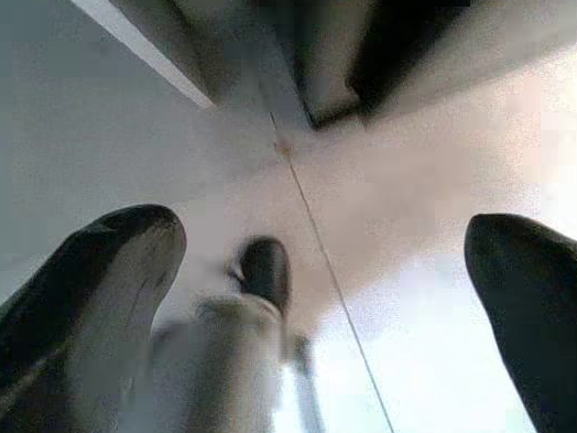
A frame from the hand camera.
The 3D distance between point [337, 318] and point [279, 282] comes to 4 in.
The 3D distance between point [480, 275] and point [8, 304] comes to 4 in.
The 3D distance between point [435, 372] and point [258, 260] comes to 11 in.
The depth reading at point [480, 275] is 4 in.
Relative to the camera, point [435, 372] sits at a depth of 24 in.
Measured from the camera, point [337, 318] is 24 in away.
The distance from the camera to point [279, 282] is 24 in.
